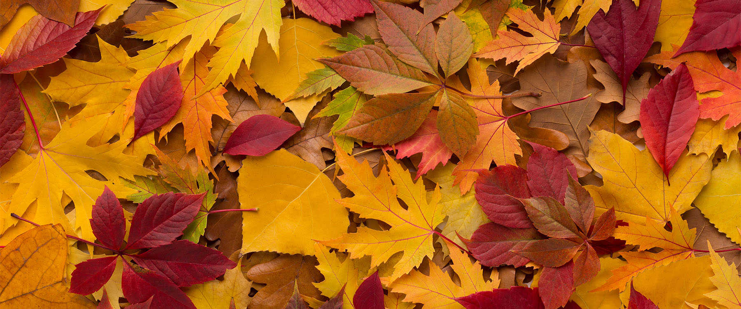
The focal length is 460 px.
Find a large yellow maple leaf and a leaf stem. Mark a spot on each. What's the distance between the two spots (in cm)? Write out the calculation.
Large yellow maple leaf: at (389, 212), depth ~ 32.0 cm
Leaf stem: at (29, 115), depth ~ 32.8 cm
Gap across the image ~ 26.2 cm
Depth gap = 32.8 - 32.0 = 0.8 cm
Total distance = sqrt(gap across the image**2 + depth gap**2) = sqrt(26.2**2 + 0.8**2) = 26.2 cm
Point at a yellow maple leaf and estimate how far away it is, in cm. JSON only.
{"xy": [73, 176], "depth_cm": 32.3}
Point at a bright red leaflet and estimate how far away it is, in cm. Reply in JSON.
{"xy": [670, 117], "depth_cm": 31.1}
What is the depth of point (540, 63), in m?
0.329
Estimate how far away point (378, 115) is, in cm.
31.2
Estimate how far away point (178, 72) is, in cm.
33.3
